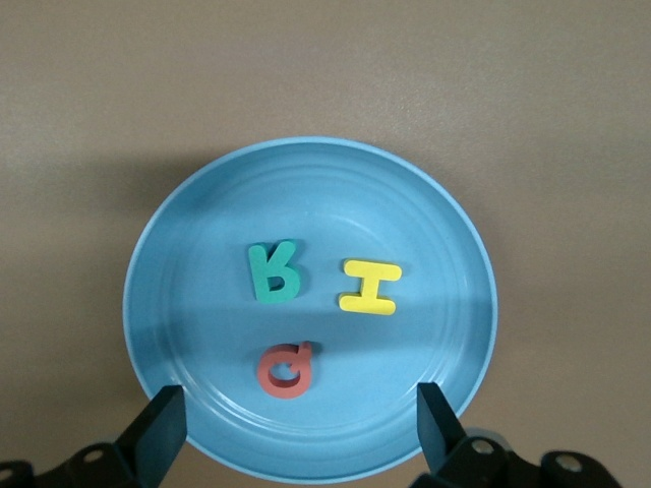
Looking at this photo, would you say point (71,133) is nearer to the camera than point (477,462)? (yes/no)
no
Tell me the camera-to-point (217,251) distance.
approx. 21.7 centimeters
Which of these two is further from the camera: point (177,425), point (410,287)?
point (410,287)
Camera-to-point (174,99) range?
approx. 20.5 centimeters
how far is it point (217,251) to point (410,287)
approx. 11.0 centimeters
